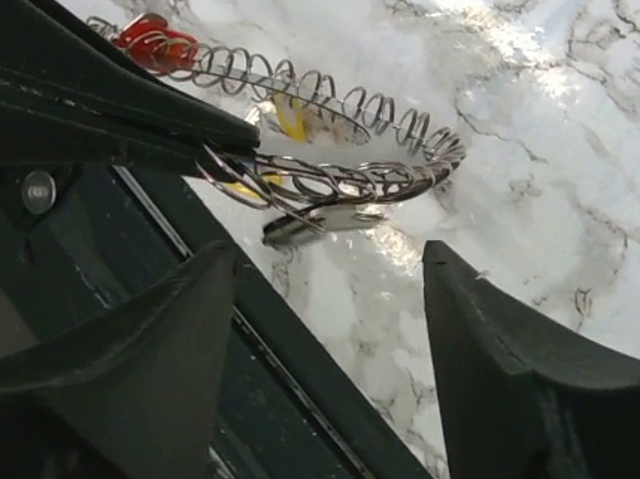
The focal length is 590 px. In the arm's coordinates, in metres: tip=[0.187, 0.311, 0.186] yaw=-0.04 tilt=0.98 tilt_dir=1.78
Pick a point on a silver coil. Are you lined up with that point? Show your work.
Silver coil: at (284, 182)
Where the gripper would land if it went straight down: (450, 232)
Error right in the picture ≈ -0.008 m
Error up in the picture ≈ 0.018 m
Picture right, in the arm's axes = (cos(yaw), sin(yaw)) = (cos(-0.04), sin(-0.04)) = (0.999, -0.040)
Picture up, in the arm's axes = (-sin(yaw), cos(yaw)) = (0.040, 0.999)
Move = error right × picture right + error up × picture up = -0.008 × (0.999, -0.040) + 0.018 × (0.040, 0.999) = (-0.007, 0.018) m
Goal = tip + move = (0.187, 0.311) + (-0.007, 0.018) = (0.180, 0.329) m
Distance to move = √((-0.007)² + 0.018²) = 0.019 m
Lined up (within 0.02 m)? 0.019 < 0.02, so yes
